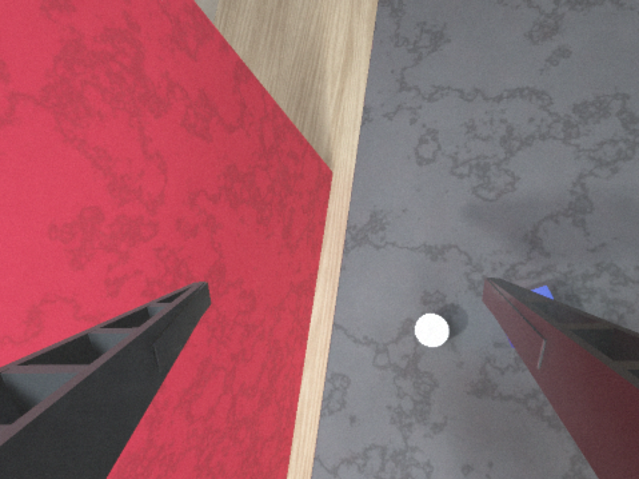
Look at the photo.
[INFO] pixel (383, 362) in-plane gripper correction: 32 mm right, 118 mm down.
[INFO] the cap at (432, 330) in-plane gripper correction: 61 mm right, 77 mm down.
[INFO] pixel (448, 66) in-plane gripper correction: 91 mm right, 101 mm up.
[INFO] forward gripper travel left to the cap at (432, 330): 97 mm.
